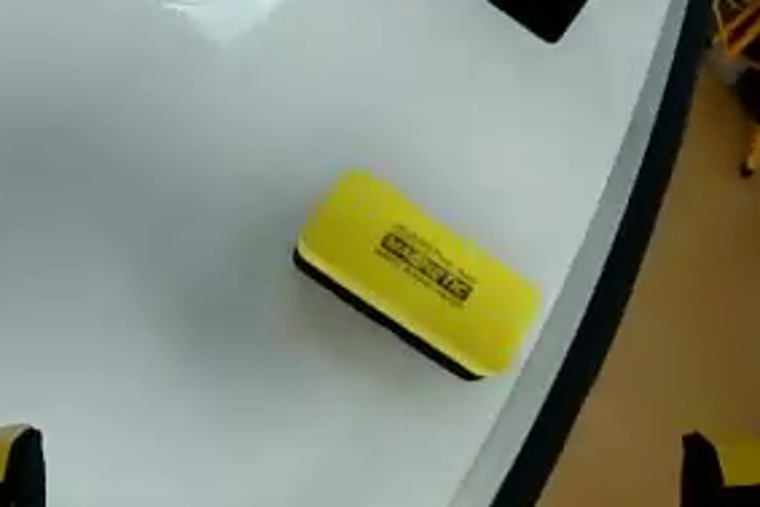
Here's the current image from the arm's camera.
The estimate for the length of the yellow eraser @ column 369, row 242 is 109 mm.
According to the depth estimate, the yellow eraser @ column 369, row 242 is 248 mm from the camera.
